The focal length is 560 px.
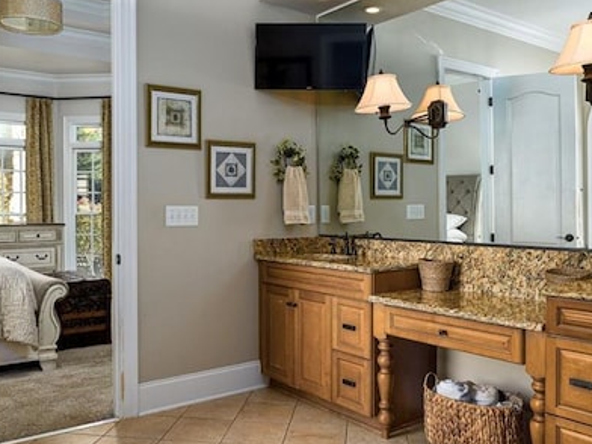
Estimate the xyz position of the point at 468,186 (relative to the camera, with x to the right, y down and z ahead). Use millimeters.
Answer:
(933, -193, 3056)

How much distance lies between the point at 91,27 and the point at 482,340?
4.93 m

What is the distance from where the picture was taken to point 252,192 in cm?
365

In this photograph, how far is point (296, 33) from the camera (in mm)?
3597

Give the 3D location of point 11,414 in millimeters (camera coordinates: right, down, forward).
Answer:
(-1638, 1106, 3208)

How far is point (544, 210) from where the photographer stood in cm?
274

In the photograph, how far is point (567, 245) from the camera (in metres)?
2.62

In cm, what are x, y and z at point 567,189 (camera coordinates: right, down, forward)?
(126, -15, 264)

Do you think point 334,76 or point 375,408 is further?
point 334,76

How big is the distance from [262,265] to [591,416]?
212 cm

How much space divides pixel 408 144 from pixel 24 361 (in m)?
3.17

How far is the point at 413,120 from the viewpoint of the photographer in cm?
334

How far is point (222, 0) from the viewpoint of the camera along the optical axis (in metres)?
3.51

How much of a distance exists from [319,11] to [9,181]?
500 cm

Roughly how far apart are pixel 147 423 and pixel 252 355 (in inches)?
33.7

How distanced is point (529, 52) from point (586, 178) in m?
0.69

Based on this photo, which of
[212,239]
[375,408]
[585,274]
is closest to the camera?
[585,274]

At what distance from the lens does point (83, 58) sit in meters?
5.98

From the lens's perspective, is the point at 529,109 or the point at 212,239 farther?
the point at 212,239

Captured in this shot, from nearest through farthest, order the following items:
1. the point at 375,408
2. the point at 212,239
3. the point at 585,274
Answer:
the point at 585,274 < the point at 375,408 < the point at 212,239

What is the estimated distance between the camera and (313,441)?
2.84m

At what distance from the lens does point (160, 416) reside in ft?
10.5

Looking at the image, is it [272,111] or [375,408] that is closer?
[375,408]
